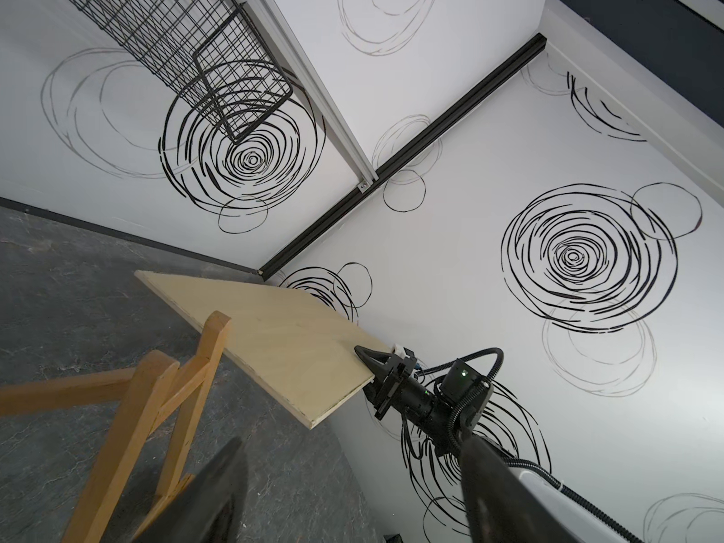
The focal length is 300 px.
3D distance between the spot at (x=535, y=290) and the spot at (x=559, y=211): 182 mm.
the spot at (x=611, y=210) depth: 679 mm.
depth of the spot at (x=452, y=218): 791 mm.
